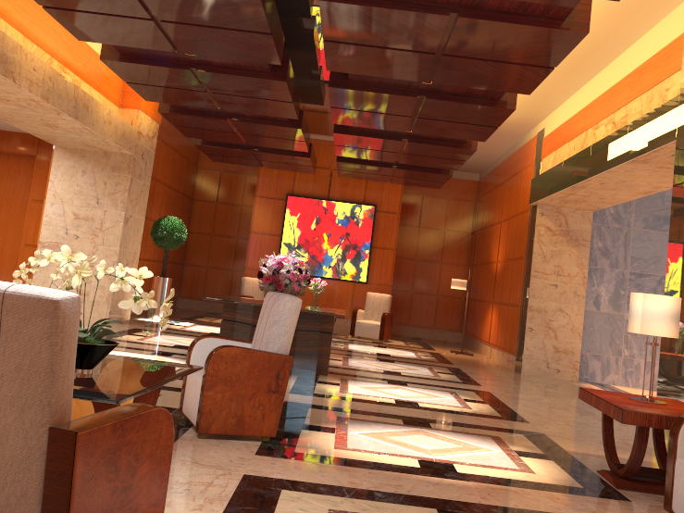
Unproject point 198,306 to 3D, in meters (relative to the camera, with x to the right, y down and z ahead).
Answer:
(-3.49, 1.21, 20.21)

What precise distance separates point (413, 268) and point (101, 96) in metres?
9.82

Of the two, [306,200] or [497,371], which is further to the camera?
[306,200]

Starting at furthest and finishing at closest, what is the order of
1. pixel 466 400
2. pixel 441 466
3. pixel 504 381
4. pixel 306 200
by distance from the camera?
pixel 306 200 → pixel 504 381 → pixel 466 400 → pixel 441 466

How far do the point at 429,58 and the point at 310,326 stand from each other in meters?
3.53

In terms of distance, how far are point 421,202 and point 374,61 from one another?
12.4 metres

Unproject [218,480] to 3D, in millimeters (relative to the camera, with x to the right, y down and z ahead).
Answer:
(-639, 1156, 4388)

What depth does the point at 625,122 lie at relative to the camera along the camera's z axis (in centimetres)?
916

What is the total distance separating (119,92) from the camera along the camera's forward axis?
43.5 ft

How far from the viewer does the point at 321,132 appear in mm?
17189

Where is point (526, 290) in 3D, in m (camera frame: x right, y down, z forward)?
(3.01, 0.55, 13.43)

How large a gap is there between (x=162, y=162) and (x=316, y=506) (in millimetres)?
13374

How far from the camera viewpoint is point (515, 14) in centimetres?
636

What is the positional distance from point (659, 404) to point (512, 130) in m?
9.61

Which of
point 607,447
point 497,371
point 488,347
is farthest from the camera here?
point 488,347

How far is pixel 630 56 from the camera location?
9.20m

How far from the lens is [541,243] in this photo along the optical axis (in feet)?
43.5

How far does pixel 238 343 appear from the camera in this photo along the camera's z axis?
6027 millimetres

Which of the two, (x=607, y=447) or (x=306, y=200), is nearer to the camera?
(x=607, y=447)

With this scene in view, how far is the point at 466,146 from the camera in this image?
12132 millimetres

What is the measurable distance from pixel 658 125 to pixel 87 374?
19.6 ft

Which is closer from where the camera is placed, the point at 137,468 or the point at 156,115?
the point at 137,468

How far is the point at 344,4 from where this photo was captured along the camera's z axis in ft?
21.0
